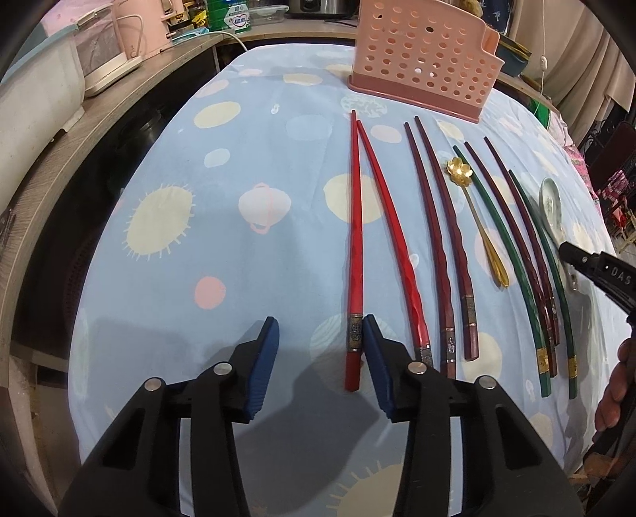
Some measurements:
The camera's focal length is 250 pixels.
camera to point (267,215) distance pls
Maybe 15.4 centimeters.
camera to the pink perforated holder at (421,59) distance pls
Maybe 19.0 centimeters.
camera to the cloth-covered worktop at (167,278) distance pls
Maybe 13.1 centimeters.
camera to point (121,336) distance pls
Maybe 11.2 centimeters.
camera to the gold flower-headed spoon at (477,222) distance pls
Maybe 16.1 centimeters.
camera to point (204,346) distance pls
Maybe 11.5 centimeters.
